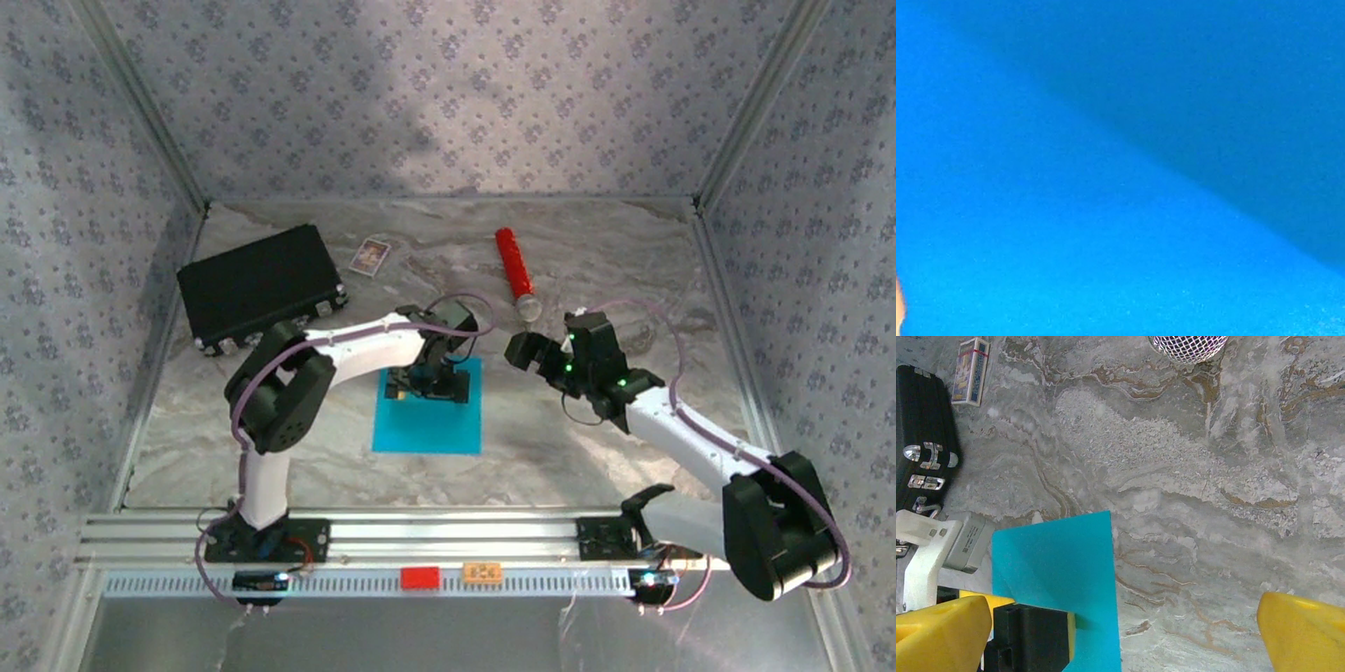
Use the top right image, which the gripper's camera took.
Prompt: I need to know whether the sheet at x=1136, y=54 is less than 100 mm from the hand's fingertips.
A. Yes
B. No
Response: A

